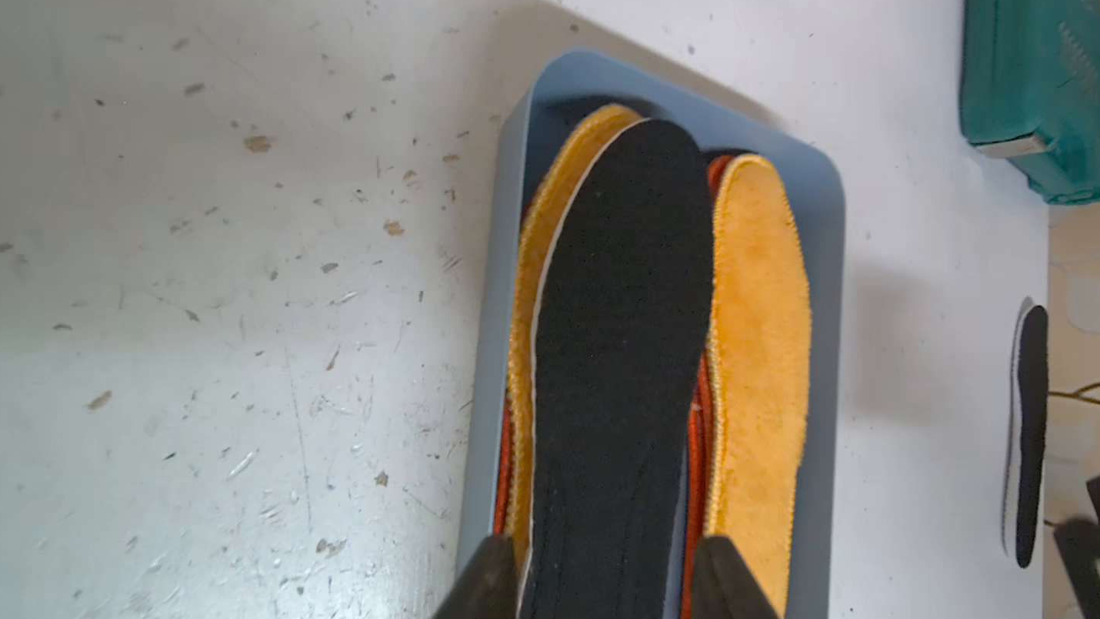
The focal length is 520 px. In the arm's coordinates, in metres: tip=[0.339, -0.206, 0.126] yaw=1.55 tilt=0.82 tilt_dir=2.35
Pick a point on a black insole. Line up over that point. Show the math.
Black insole: at (628, 280)
Where the gripper would land: (421, 443)
Error right in the image ≈ 0.062 m
Error up in the image ≈ 0.055 m
Image right, in the arm's axes = (cos(yaw), sin(yaw)) = (cos(1.55), sin(1.55)) = (0.021, 1.000)
Image up, in the arm's axes = (-sin(yaw), cos(yaw)) = (-1.000, 0.021)
Move = error right × image right + error up × image up = 0.062 × (0.021, 1.000) + 0.055 × (-1.000, 0.021) = (-0.054, 0.063) m
Goal = tip + move = (0.339, -0.206) + (-0.054, 0.063) = (0.285, -0.143) m
Distance to move = √((-0.054)² + 0.063²) = 0.083 m
Lined up before the move (within 0.02 m)? 0.083 ≥ 0.02, so no
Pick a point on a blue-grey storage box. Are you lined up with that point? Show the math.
Blue-grey storage box: at (582, 81)
Where the gripper would land: (421, 443)
Error right in the image ≈ 0.044 m
Error up in the image ≈ 0.124 m
Image right, in the arm's axes = (cos(yaw), sin(yaw)) = (cos(1.55), sin(1.55)) = (0.021, 1.000)
Image up, in the arm's axes = (-sin(yaw), cos(yaw)) = (-1.000, 0.021)
Move = error right × image right + error up × image up = 0.044 × (0.021, 1.000) + 0.124 × (-1.000, 0.021) = (-0.123, 0.047) m
Goal = tip + move = (0.339, -0.206) + (-0.123, 0.047) = (0.216, -0.159) m
Distance to move = √((-0.123)² + 0.047²) = 0.132 m
Lined up (within 0.02 m)? 0.132 ≥ 0.02, so no
